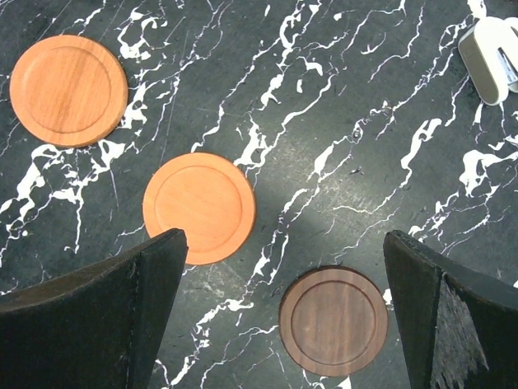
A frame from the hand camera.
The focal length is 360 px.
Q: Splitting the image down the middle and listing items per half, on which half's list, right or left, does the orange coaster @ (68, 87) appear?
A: left
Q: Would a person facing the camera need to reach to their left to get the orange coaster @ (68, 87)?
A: no
